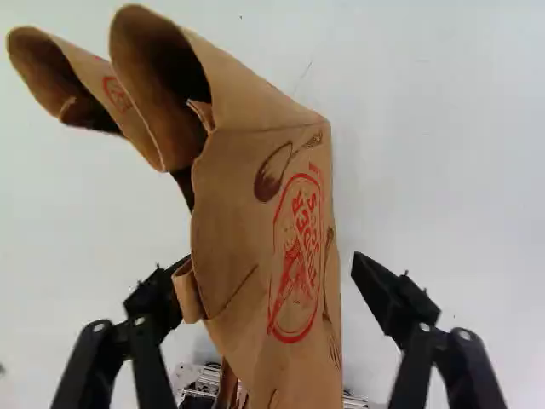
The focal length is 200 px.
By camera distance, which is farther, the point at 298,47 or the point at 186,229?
the point at 186,229

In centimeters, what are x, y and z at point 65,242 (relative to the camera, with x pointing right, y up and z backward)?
(-43.5, -6.0, -40.3)

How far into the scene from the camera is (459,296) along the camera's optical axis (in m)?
0.45

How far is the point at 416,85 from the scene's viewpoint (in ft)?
1.02

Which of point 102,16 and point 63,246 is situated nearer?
point 102,16

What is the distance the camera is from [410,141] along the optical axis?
0.34 m

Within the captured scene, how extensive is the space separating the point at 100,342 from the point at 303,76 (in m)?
0.37

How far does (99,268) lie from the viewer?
16.70 inches

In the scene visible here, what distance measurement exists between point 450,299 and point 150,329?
0.59 m

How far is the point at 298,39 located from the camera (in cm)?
29.2

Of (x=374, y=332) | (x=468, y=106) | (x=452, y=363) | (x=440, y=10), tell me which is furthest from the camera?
(x=374, y=332)

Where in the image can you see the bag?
[255,212]

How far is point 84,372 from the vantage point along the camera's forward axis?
3.31 inches

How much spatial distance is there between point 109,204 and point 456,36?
639 millimetres

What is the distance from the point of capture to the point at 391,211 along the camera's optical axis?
0.38 meters

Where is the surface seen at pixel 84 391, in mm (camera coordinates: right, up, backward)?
(-83, -77, -82)

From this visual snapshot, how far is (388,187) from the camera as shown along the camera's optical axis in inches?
14.35

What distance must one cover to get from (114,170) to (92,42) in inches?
7.63
